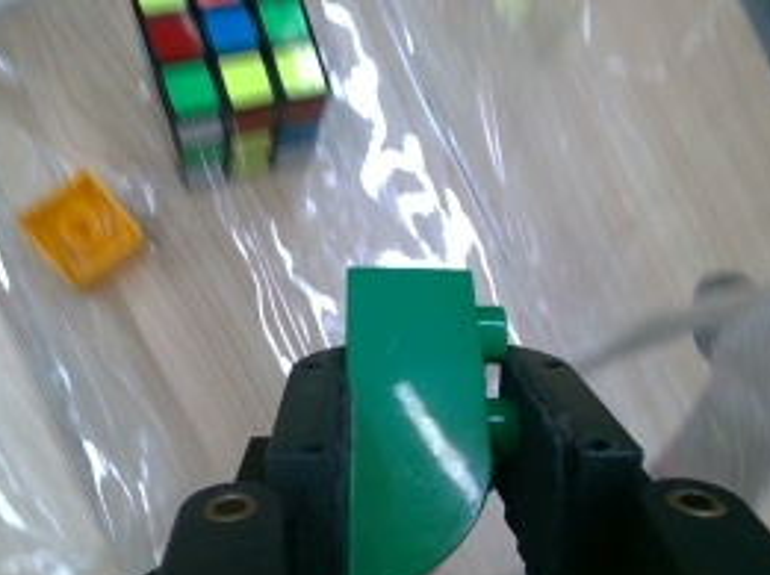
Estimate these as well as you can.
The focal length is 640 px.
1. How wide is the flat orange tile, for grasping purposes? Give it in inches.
1.2
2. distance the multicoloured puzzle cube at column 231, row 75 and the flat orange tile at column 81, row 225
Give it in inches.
3.1
